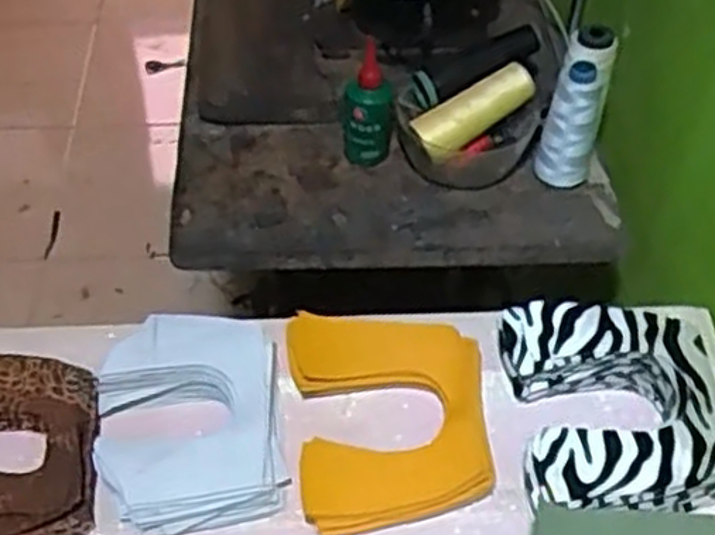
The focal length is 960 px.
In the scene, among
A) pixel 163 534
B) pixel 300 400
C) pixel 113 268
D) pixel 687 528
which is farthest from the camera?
pixel 113 268

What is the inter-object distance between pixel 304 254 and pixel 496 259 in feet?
0.54

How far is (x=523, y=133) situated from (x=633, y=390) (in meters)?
0.26

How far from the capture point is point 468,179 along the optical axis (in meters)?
0.86

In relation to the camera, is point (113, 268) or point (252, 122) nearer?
point (252, 122)

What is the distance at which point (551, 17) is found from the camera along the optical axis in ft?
3.39

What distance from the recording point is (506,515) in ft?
2.11

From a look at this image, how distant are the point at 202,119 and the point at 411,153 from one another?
20.2 centimetres

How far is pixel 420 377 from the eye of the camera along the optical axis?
68.5cm

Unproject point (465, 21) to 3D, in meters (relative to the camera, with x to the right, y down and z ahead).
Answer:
(0.106, -0.243, 0.960)

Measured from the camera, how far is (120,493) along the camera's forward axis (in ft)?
2.02

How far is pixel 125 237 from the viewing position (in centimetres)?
188.3

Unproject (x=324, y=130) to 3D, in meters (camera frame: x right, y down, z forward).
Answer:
(-0.032, -0.131, 0.918)

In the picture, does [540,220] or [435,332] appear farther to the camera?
[540,220]

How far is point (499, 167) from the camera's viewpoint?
84.1 cm

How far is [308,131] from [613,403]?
0.39 metres

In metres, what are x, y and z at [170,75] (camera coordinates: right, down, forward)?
(-0.463, -0.474, 2.353)

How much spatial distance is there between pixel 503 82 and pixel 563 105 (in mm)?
59

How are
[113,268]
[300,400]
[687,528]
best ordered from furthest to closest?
1. [113,268]
2. [300,400]
3. [687,528]

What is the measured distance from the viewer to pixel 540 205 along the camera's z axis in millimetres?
870

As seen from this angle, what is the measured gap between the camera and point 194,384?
673 mm

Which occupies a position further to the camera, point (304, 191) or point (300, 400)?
point (304, 191)

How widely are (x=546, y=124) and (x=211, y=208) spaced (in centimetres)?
30.0
